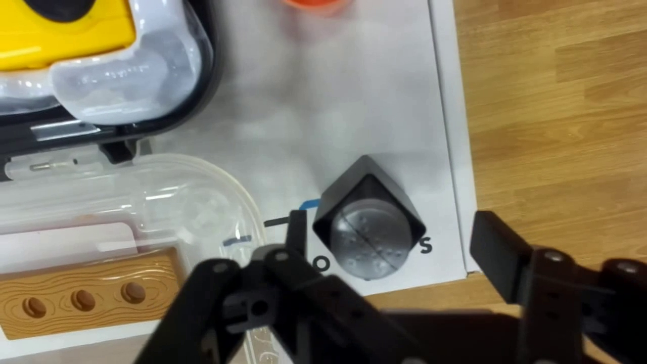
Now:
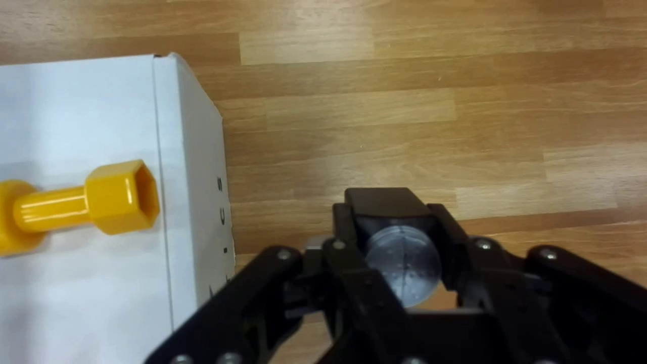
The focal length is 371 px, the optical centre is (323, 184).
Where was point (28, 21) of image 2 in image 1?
out of view
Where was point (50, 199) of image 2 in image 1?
out of view
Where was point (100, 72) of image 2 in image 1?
out of view
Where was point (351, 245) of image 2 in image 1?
on the gripper
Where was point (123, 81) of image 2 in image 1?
out of view
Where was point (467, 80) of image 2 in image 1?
out of view
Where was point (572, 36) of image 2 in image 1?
out of view
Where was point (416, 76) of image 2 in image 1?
out of view
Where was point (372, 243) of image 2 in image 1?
moved
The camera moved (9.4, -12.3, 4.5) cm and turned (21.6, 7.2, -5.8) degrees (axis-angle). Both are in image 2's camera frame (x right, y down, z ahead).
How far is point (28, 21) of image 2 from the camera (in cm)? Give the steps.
Same point in image 1: out of view, so can't triangulate
Depth by eye ≈ 28.1 cm
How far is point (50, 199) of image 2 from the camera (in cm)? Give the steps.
Same point in image 1: out of view, so can't triangulate
Depth by eye ≈ 14.1 cm
